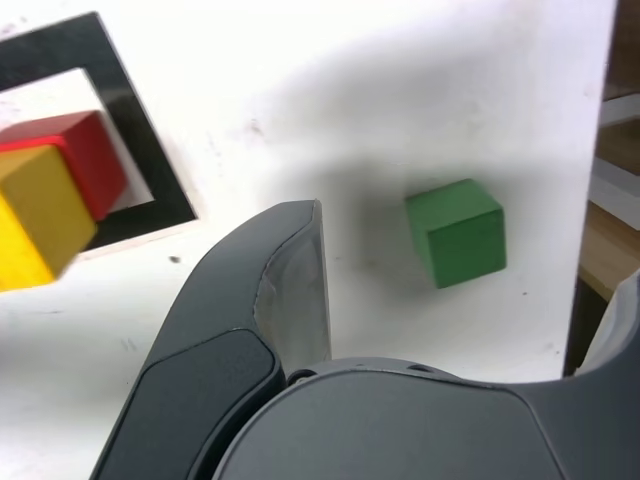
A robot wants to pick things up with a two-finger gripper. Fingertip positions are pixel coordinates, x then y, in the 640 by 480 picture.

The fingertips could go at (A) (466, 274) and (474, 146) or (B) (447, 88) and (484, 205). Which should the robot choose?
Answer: A

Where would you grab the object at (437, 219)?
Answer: [[426, 280], [461, 152]]

